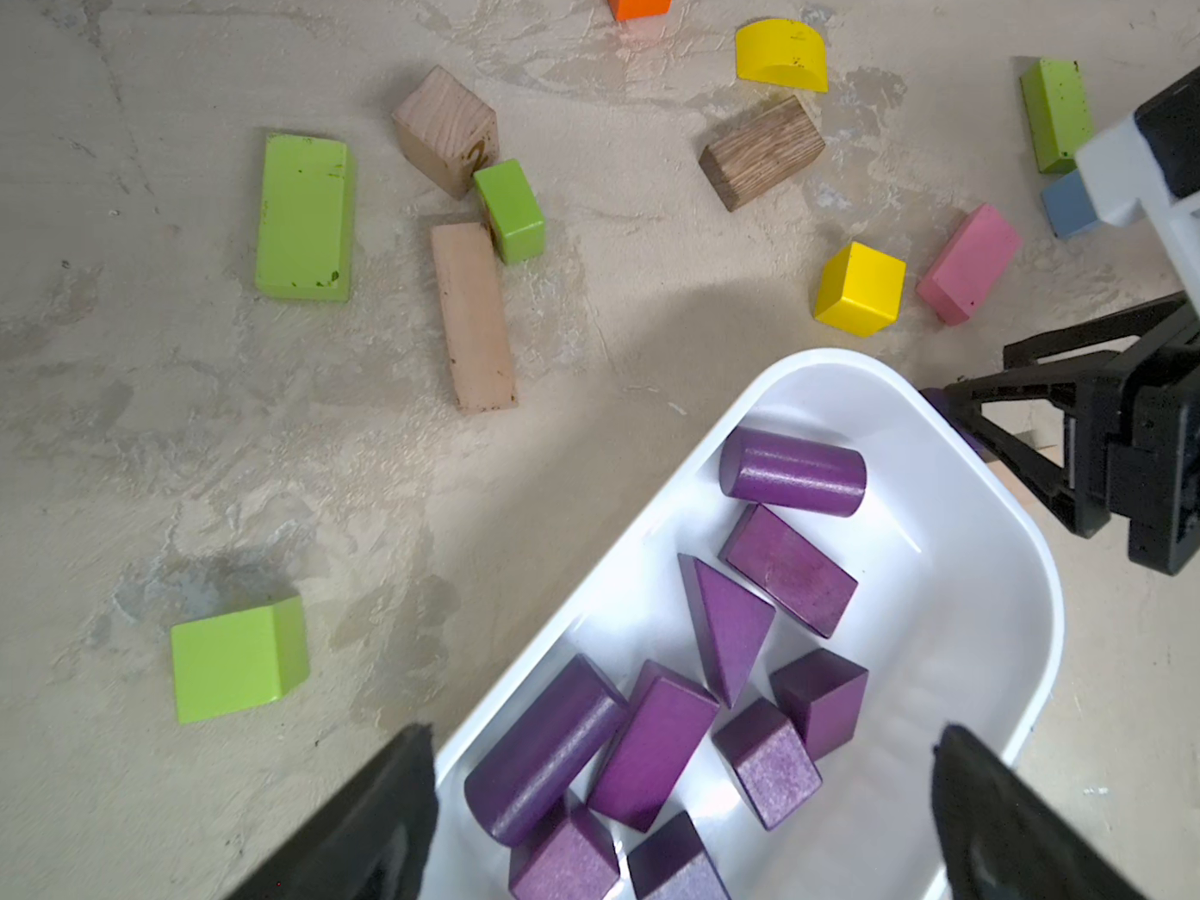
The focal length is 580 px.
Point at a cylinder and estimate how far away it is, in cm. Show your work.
Position in the image: (775, 468)
Edges: (786, 506), (800, 438)
Size in the image = √((800 − 786)² + (506 − 438)²) = 69 px
Real size ≈ 2.8 cm
Distance from the camera = focal length × real size ÷ size in the image = 580 × 2.8 ÷ 69 = 23.5 cm
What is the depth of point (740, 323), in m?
0.281
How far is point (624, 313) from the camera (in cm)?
26.8
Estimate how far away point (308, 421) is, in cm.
23.0
